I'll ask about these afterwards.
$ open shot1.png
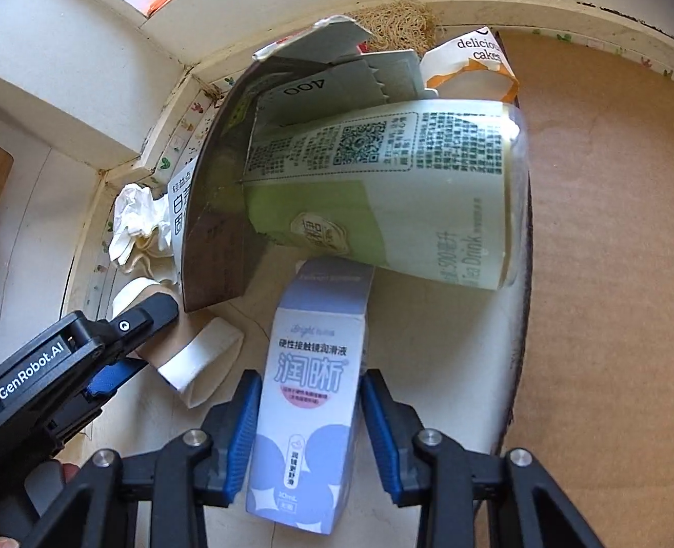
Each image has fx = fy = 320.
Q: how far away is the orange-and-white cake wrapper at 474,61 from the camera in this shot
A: roughly 10.6cm
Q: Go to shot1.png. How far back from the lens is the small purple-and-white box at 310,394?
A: roughly 10.1cm
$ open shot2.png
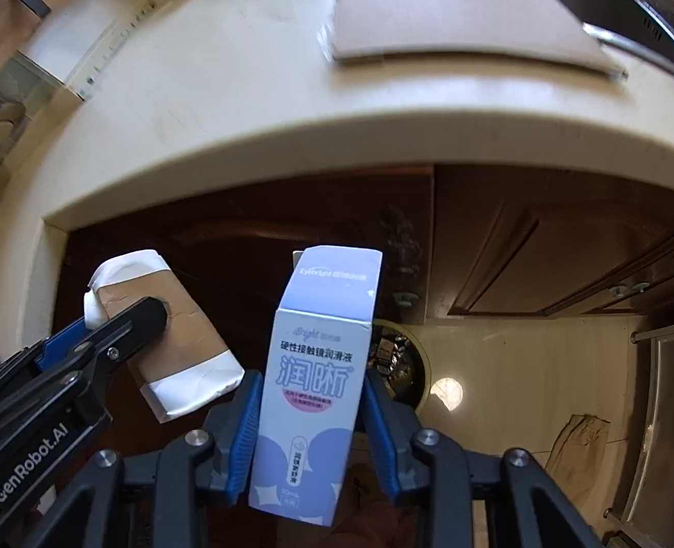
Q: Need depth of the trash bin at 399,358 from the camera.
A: roughly 76.3cm
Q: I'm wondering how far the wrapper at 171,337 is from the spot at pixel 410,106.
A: roughly 15.1cm
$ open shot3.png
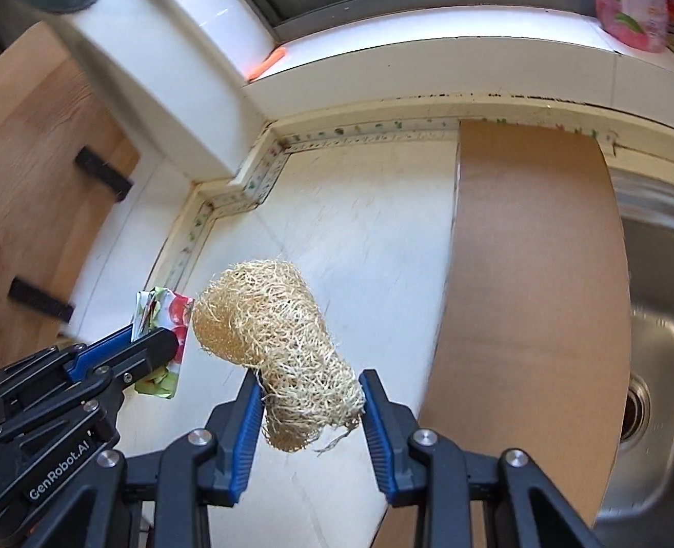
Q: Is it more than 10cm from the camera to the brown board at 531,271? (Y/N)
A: Y
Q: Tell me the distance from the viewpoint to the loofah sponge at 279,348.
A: roughly 9.6cm
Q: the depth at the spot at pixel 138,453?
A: roughly 29.1cm
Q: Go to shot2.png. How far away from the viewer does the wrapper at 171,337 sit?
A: roughly 13.3cm
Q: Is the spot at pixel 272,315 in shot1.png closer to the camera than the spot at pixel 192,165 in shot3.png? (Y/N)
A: Y
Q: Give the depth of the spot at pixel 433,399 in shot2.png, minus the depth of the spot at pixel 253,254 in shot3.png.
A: 41.0cm
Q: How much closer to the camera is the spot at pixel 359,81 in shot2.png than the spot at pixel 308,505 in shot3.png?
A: 6.9cm
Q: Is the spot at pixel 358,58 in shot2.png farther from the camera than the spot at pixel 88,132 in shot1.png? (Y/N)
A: N
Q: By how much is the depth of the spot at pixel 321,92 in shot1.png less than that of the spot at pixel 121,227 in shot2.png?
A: 19.4cm
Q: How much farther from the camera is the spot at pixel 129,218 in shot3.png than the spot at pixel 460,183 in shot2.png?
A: 13.6cm
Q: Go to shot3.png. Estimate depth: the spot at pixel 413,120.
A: roughly 32.0cm
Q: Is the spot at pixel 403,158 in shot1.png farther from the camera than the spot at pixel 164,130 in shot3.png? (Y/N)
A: N
